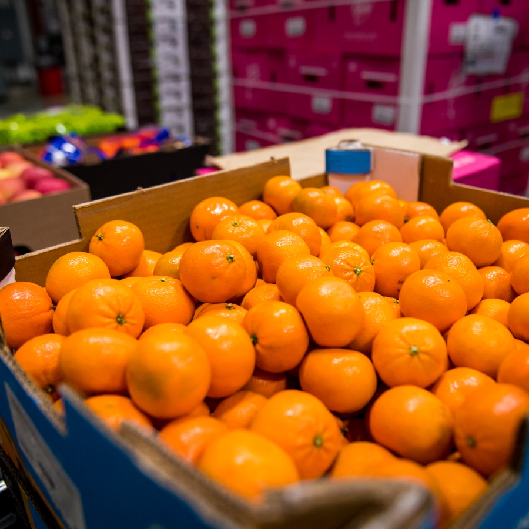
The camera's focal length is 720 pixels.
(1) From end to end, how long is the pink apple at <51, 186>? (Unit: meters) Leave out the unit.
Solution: 0.07
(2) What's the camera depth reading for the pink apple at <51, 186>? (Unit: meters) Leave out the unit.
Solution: 1.42
